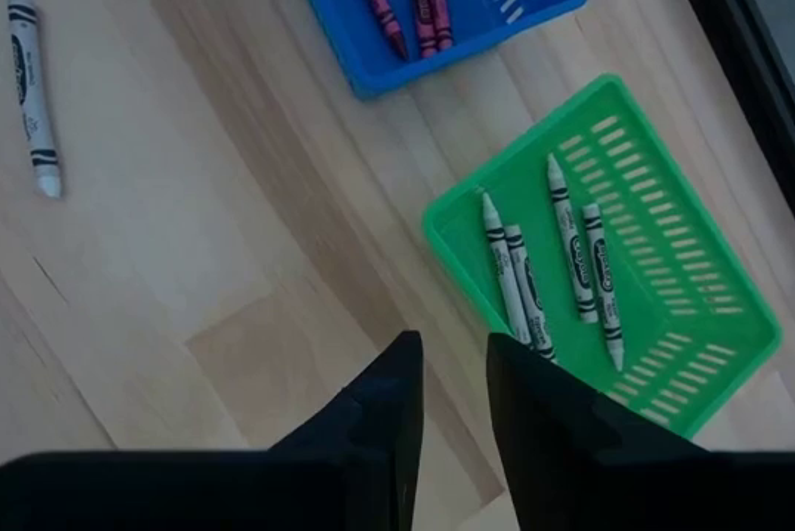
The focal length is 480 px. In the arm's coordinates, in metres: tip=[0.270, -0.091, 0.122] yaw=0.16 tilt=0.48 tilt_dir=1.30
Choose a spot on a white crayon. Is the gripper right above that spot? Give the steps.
White crayon: at (30, 70)
Spot straight below the gripper: (377, 323)
Gap right in the image ≈ -0.150 m
Gap up in the image ≈ 0.107 m
Image right, in the arm's axes = (cos(yaw), sin(yaw)) = (cos(0.16), sin(0.16)) = (0.987, 0.159)
Image up, in the arm's axes = (-sin(yaw), cos(yaw)) = (-0.159, 0.987)
Move = gap right * image right + gap up * image up = -0.150 * (0.987, 0.159) + 0.107 * (-0.159, 0.987) = (-0.165, 0.082) m
New position = tip + move = (0.270, -0.091) + (-0.165, 0.082) = (0.105, -0.009) m
Length of the move = sqrt((-0.165)^2 + 0.082^2) = 0.184 m
Lined up (within 0.02 m)? 0.184 >= 0.02, so no
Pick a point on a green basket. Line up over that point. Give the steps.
Green basket: at (699, 323)
Spot straight below the gripper: (377, 323)
Gap right in the image ≈ 0.169 m
Gap up in the image ≈ 0.000 m
Image right, in the arm's axes = (cos(yaw), sin(yaw)) = (cos(0.16), sin(0.16)) = (0.987, 0.159)
Image up, in the arm's axes = (-sin(yaw), cos(yaw)) = (-0.159, 0.987)
Move = gap right * image right + gap up * image up = 0.169 * (0.987, 0.159) + 0.000 * (-0.159, 0.987) = (0.167, 0.027) m
New position = tip + move = (0.270, -0.091) + (0.167, 0.027) = (0.437, -0.064) m
Length of the move = sqrt(0.167^2 + 0.027^2) = 0.169 m
Lined up to begin with (within 0.02 m)? 0.169 >= 0.02, so no
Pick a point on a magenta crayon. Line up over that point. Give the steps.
Magenta crayon: at (387, 27)
Spot straight below the gripper: (377, 323)
Gap right in the image ≈ 0.002 m
Gap up in the image ≈ 0.145 m
Image right, in the arm's axes = (cos(yaw), sin(yaw)) = (cos(0.16), sin(0.16)) = (0.987, 0.159)
Image up, in the arm's axes = (-sin(yaw), cos(yaw)) = (-0.159, 0.987)
Move = gap right * image right + gap up * image up = 0.002 * (0.987, 0.159) + 0.145 * (-0.159, 0.987) = (-0.021, 0.143) m
New position = tip + move = (0.270, -0.091) + (-0.021, 0.143) = (0.249, 0.052) m
Length of the move = sqrt((-0.021)^2 + 0.143^2) = 0.145 m
Lined up to begin with (within 0.02 m)? 0.145 >= 0.02, so no
